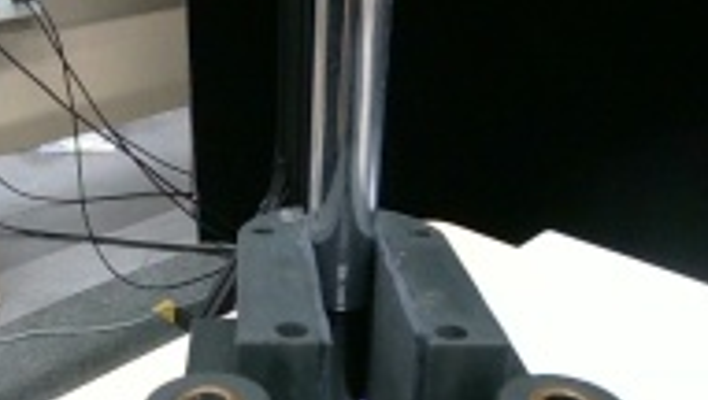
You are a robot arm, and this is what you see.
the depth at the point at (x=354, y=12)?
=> 0.09 m
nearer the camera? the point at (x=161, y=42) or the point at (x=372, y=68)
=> the point at (x=372, y=68)
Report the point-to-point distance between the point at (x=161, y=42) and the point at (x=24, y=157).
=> 0.82 m
